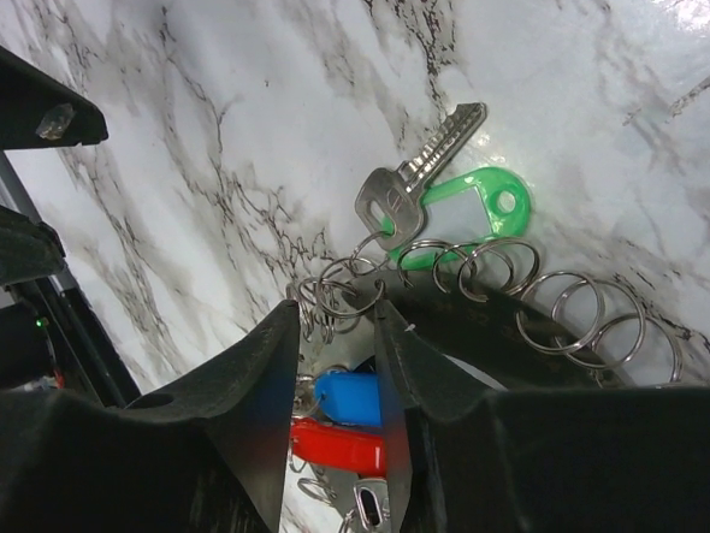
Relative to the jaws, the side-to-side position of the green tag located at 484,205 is 0.043m to the right.
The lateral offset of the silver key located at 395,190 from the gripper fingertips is 0.019m to the right.
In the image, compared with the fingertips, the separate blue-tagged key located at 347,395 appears lower.
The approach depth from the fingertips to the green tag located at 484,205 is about 0.013m.
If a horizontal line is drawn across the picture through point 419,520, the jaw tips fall above it.
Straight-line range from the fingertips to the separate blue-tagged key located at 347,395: 0.040m.
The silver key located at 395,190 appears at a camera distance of 0.150m.
